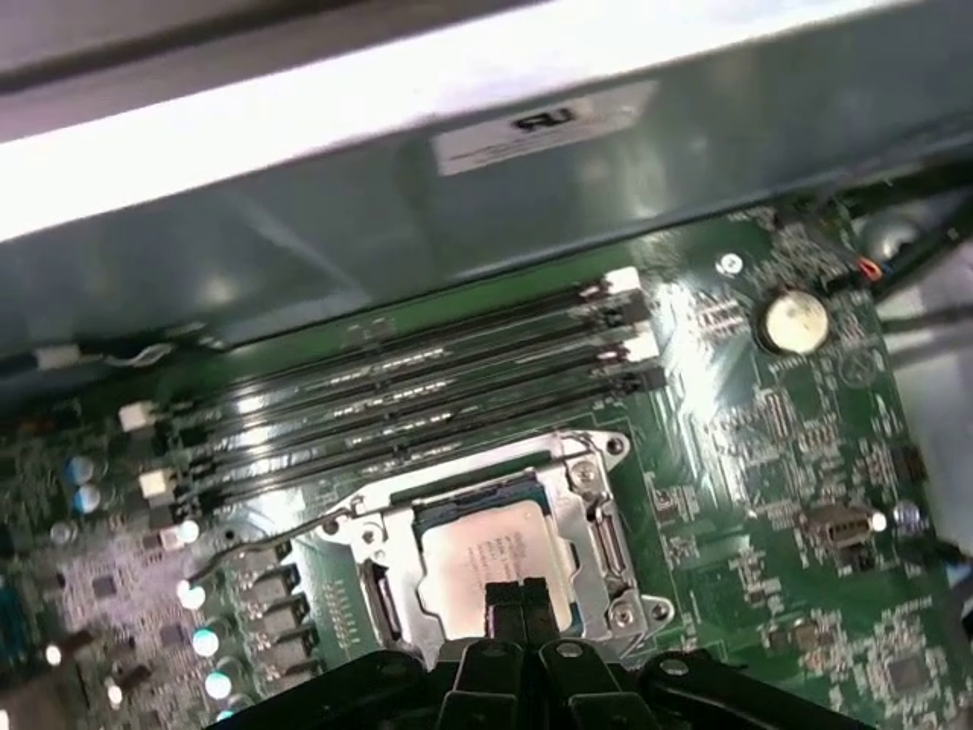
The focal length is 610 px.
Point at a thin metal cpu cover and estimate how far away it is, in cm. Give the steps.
Pixel: (427, 546)
Edge pixels: (367, 601), (621, 532)
Apparent span = √((621 - 367)² + (601 - 532)²) = 263 px
True span ≈ 8.2 cm
Depth = focal length × true span / apparent span = 610 × 8.2 / 263 = 19.0 cm
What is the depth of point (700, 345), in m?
0.195
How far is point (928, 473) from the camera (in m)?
0.212
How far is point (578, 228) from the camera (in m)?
0.168
